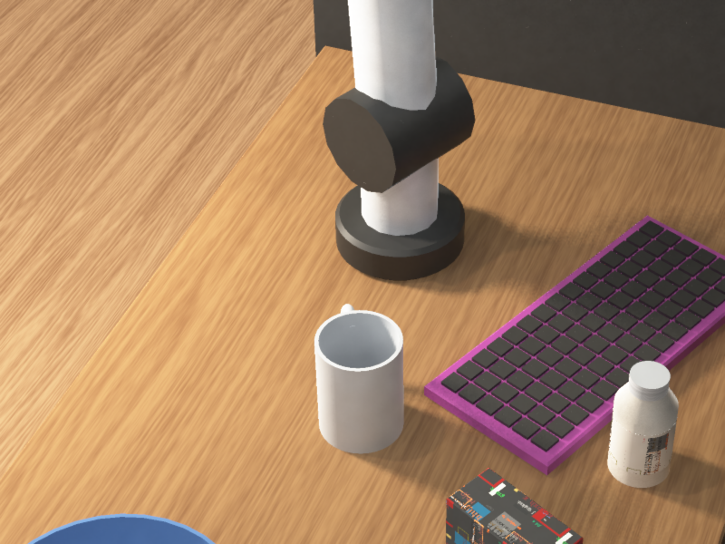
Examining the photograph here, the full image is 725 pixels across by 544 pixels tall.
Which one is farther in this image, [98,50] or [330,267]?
[98,50]

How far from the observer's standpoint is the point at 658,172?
1609 mm

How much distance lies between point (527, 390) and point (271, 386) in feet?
0.697

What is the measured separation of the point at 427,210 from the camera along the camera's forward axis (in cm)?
148.6

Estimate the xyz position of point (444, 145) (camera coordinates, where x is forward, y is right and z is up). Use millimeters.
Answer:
(1442, 70, 108)

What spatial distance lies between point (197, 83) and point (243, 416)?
1690 mm

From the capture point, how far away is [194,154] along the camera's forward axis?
2837 millimetres

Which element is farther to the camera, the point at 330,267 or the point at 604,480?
the point at 330,267

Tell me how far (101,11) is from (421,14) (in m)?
1.919

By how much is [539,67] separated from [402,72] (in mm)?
349

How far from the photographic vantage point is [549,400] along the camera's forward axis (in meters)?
1.360

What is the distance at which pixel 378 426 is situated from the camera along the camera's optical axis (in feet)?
4.356

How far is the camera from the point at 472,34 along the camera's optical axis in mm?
1705

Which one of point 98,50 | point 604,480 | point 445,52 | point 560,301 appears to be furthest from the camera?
point 98,50

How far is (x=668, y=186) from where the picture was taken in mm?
1593

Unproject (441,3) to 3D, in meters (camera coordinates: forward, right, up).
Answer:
(1.695, 0.080, 0.270)

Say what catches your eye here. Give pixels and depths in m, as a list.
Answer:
- keyboard [586, 344]: 1.408 m

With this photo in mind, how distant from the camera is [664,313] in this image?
4.708ft
